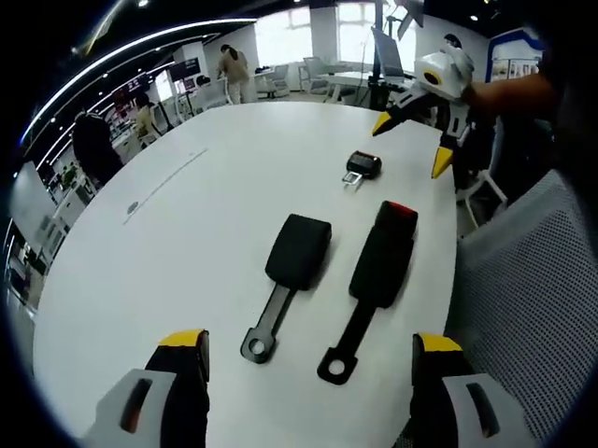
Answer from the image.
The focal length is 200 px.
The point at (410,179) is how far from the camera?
Roughly 29.1 cm.
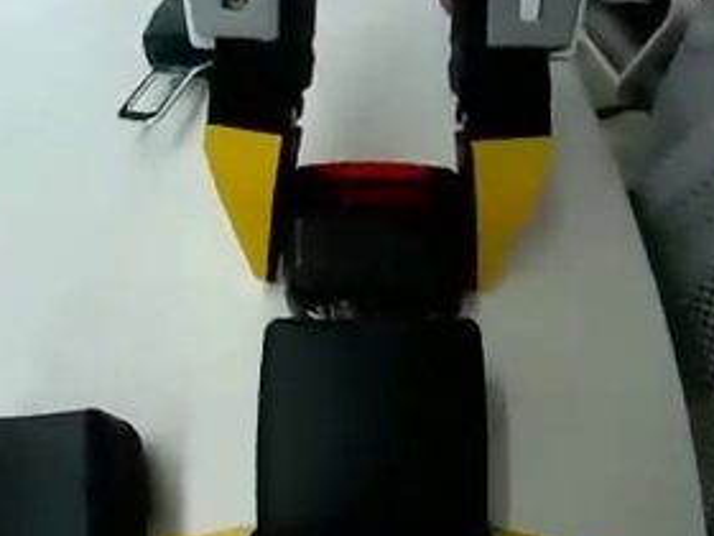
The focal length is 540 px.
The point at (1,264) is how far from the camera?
Roughly 16.6 cm.
